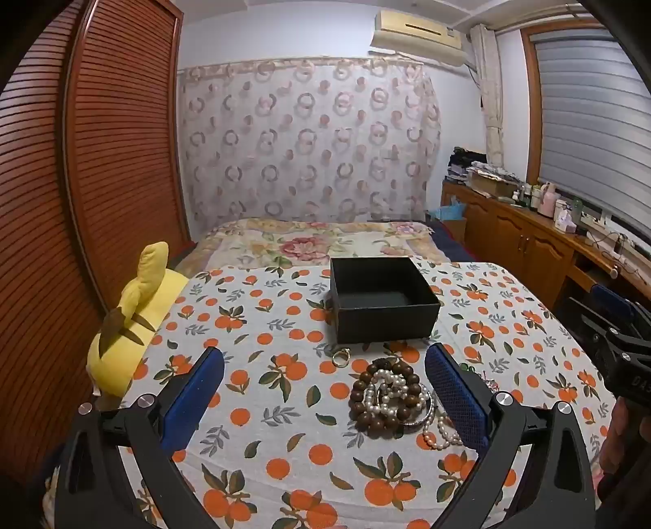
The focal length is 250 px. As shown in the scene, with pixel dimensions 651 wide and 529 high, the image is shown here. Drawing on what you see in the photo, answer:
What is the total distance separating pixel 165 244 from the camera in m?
0.547

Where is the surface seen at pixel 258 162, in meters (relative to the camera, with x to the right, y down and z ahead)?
(-0.569, -0.979, 1.920)

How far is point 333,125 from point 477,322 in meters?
2.016

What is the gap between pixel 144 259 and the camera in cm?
47.0

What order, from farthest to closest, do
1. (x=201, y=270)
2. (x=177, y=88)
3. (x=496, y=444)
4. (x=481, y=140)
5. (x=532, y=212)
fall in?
(x=481, y=140)
(x=177, y=88)
(x=532, y=212)
(x=201, y=270)
(x=496, y=444)

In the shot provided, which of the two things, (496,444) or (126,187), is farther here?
(126,187)

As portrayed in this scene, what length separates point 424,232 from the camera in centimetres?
144.0

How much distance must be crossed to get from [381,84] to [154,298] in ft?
7.339

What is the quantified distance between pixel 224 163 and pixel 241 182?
241 millimetres

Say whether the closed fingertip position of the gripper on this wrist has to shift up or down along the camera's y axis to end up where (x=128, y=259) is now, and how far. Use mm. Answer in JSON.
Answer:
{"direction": "up", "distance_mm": 102}

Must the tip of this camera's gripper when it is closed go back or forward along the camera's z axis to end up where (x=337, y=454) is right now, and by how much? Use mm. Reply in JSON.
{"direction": "forward", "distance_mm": 54}

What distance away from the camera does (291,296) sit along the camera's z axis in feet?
1.301

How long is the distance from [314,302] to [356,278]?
3.00 inches

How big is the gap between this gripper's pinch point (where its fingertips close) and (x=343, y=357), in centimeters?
17.1

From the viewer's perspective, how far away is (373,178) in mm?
2076

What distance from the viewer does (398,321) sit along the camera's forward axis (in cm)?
29.2

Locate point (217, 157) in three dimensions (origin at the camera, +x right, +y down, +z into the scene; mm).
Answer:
(-934, -1036, 1844)

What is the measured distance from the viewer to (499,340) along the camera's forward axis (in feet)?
0.969

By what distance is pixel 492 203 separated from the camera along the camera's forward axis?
58.48 inches

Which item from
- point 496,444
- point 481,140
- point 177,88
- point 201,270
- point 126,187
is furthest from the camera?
point 481,140

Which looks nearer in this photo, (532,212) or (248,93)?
(532,212)

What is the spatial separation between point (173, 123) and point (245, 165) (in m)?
1.027

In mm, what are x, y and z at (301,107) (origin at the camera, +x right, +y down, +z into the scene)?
(-194, -1409, 1726)

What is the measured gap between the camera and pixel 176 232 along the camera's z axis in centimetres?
111.7

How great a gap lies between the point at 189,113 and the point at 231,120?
16.58 inches

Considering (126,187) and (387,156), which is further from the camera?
(387,156)

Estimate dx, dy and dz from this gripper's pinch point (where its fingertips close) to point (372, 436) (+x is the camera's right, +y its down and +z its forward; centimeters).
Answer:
(4.5, 11.5, 6.9)
